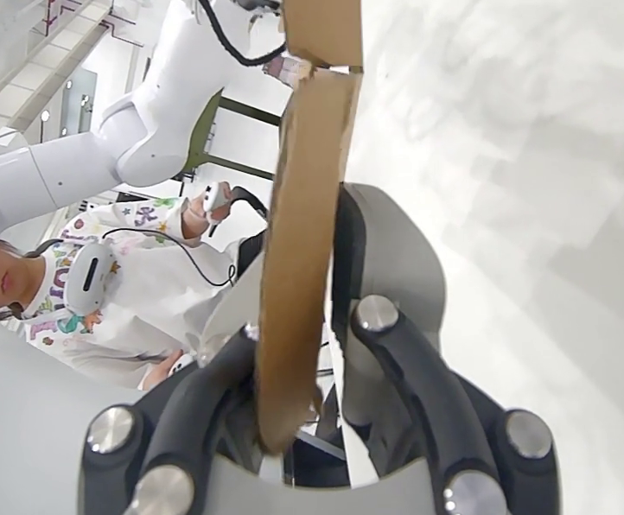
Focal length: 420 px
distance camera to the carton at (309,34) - 8.2 cm
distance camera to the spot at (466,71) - 32.4 cm
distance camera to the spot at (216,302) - 99.2 cm
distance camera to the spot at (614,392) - 18.7 cm
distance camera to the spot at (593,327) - 20.1 cm
